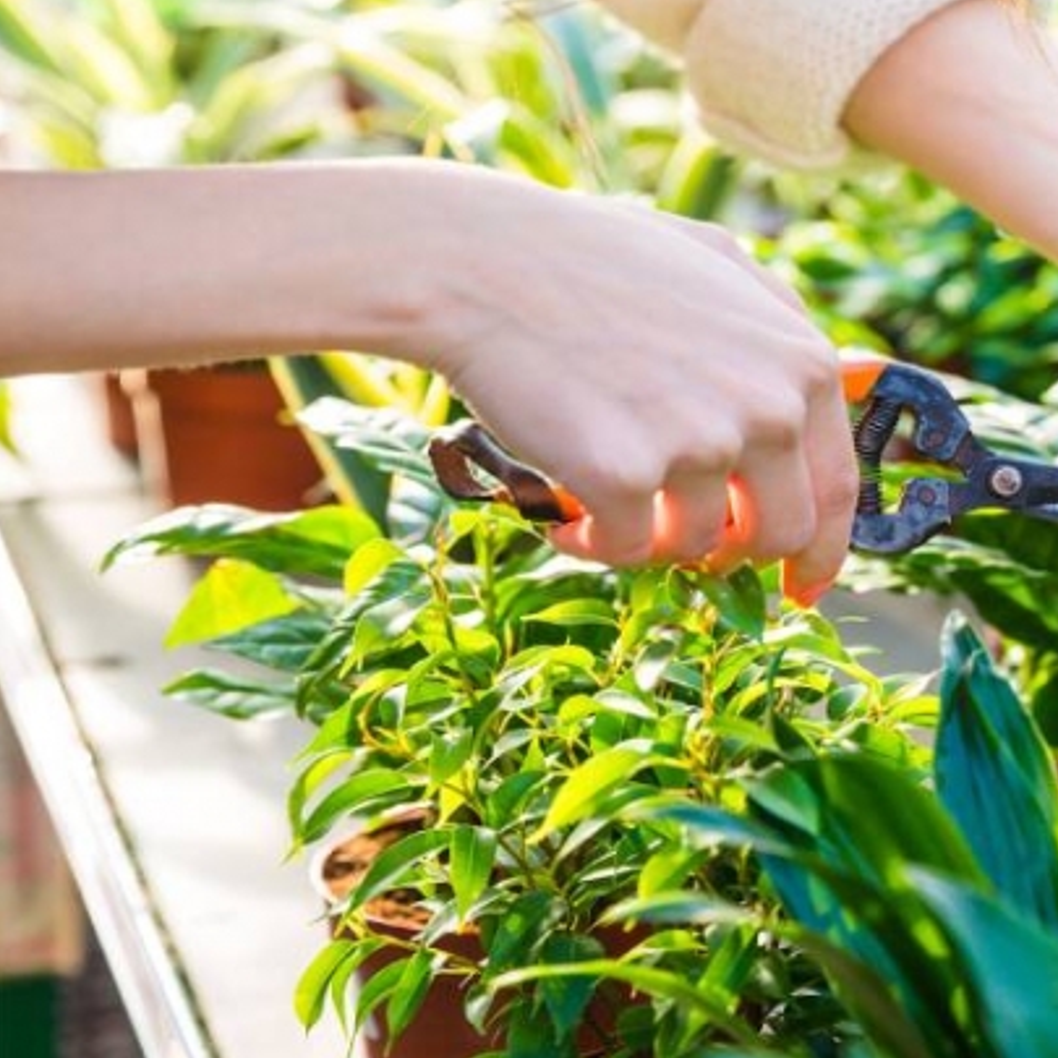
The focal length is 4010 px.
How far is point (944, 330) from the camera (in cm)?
144.0
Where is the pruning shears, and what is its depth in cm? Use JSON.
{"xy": [873, 432], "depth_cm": 92.8}
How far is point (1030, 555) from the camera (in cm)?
103.4
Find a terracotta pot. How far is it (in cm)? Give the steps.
Position in the image: (220, 440)
Edges: (129, 393), (320, 484)
Size in pixels = √((320 - 129)² + (484 - 393)²) = 212 px
Actual size ≈ 7.0 cm
Depth = focal length · actual size / size in pixels = 4010 · 7.0 / 212 = 132.4 cm
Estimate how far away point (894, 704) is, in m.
0.861
